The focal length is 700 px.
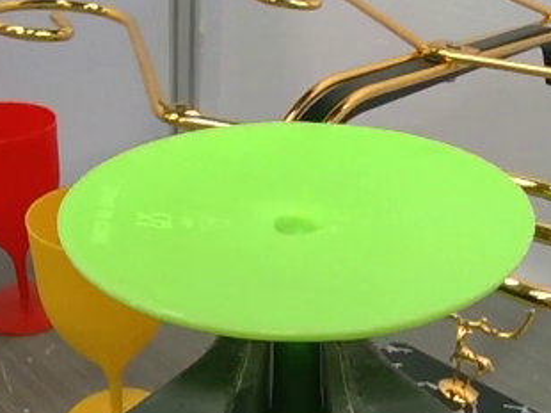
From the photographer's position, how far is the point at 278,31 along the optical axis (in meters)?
0.82

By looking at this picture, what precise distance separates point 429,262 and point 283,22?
744 mm

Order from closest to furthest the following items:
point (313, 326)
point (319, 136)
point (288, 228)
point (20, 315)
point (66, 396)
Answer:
point (313, 326) → point (288, 228) → point (319, 136) → point (66, 396) → point (20, 315)

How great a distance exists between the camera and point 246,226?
0.11m

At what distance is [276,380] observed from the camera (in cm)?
11.1

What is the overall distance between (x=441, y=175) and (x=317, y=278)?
0.04 m

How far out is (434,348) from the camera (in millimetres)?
572

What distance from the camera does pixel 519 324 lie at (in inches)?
23.79

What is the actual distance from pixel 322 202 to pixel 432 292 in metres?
0.03

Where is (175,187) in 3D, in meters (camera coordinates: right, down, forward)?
(-0.017, -0.003, 0.120)

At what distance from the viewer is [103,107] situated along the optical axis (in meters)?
0.87

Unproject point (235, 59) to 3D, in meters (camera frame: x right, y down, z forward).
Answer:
(-0.049, -0.182, 0.881)

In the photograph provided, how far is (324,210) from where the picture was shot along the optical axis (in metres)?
0.11

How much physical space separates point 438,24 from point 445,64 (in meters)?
0.41

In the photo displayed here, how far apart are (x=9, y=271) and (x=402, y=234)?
0.60 meters

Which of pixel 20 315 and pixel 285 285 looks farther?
pixel 20 315

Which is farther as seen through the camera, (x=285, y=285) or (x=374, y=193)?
(x=374, y=193)

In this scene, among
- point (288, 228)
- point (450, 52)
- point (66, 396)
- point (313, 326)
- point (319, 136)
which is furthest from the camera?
point (66, 396)

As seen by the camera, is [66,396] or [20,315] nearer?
[66,396]

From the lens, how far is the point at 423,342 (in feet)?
1.90

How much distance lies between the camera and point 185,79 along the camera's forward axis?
0.93 meters

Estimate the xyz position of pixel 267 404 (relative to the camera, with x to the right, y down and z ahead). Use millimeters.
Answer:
(-1, 33, 116)

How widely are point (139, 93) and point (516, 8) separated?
479mm
